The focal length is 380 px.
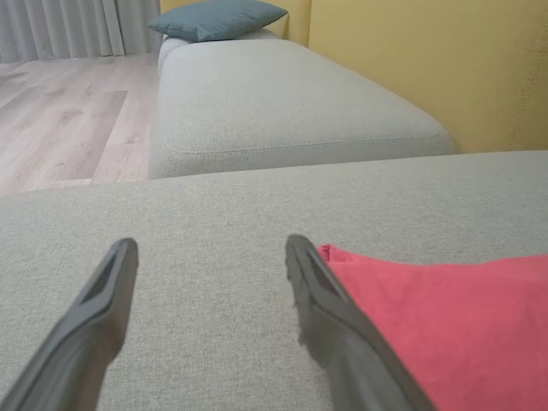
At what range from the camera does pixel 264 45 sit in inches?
54.92

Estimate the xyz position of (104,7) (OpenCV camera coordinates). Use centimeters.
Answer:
(-148.6, -176.2, 314.6)

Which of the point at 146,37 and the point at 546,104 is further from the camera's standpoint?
the point at 146,37

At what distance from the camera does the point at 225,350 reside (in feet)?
0.799

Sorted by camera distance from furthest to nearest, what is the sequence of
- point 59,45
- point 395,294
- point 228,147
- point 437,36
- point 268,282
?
point 59,45, point 437,36, point 228,147, point 268,282, point 395,294

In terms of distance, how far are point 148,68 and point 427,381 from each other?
3069 millimetres

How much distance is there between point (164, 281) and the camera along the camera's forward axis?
0.963 feet

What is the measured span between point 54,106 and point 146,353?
2189 millimetres

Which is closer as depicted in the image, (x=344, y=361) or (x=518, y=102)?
(x=344, y=361)

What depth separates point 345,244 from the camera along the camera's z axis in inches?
13.46

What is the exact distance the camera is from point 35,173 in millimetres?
1259

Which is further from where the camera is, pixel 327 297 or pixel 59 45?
pixel 59 45

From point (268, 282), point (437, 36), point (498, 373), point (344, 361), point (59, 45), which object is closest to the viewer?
point (344, 361)

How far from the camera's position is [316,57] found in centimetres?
124.0

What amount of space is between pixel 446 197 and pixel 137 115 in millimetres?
1718

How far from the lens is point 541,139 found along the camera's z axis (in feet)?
2.289

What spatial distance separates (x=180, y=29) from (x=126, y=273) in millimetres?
1754

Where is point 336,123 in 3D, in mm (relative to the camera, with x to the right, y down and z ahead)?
(109, -147, 711)

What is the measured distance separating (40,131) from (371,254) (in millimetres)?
1790

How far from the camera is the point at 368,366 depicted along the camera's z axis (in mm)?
69

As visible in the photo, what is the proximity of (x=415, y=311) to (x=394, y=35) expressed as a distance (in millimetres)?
920

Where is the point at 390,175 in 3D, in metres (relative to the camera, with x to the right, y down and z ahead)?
(0.135, -0.035, 0.476)

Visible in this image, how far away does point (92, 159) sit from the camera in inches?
54.26
